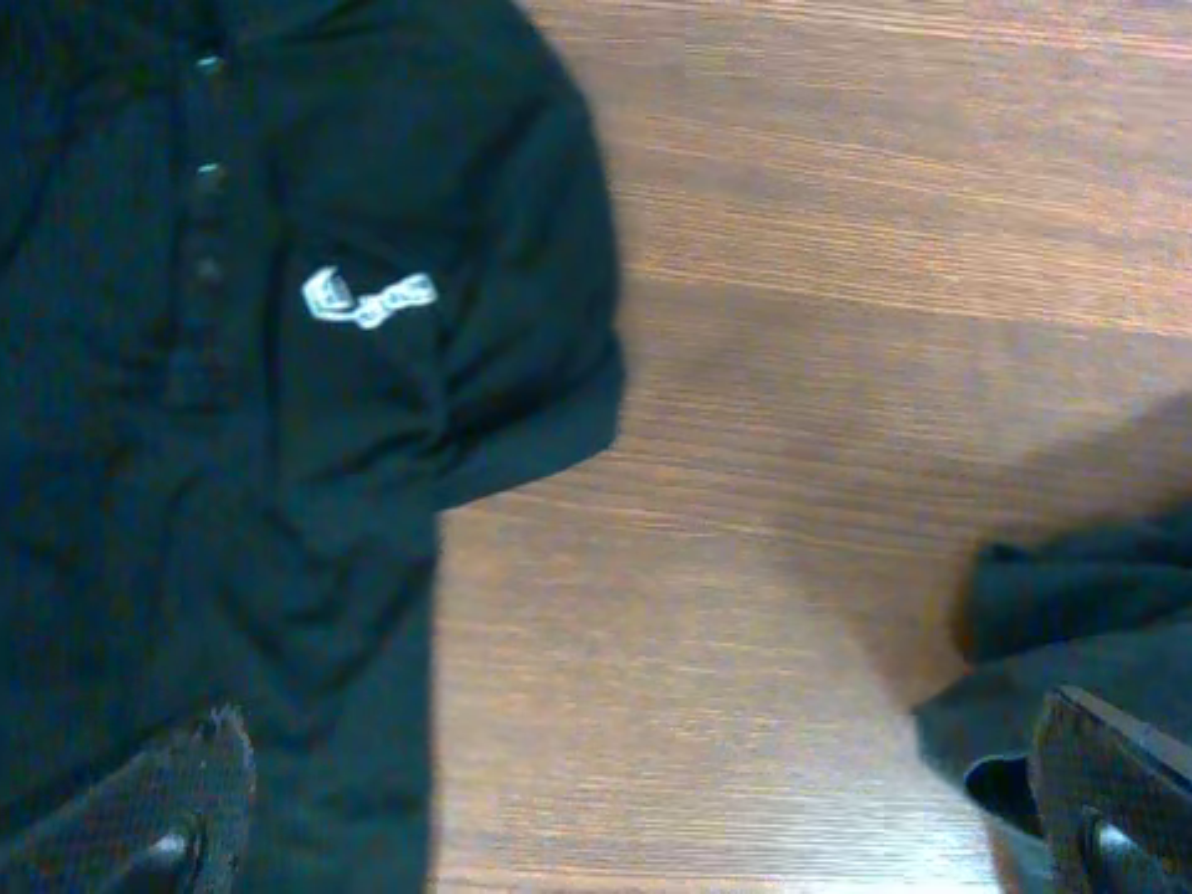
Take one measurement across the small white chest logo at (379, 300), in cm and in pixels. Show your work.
True span ≈ 5.1 cm
Edges: (301, 294), (429, 304)
Span in the image = √((429 - 301)² + (304 - 294)²) = 128 px
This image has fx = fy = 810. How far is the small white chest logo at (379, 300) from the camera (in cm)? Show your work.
Distance from the camera = focal length × true span / span in the image = 810 × 5.1 / 128 = 32.3 cm
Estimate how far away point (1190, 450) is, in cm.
34.9
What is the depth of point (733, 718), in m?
0.335
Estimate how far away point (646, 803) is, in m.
0.333
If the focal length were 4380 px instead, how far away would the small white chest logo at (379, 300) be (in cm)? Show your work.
Distance from the camera = focal length × true span / span in the image = 4380 × 5.1 / 128 = 174.5 cm
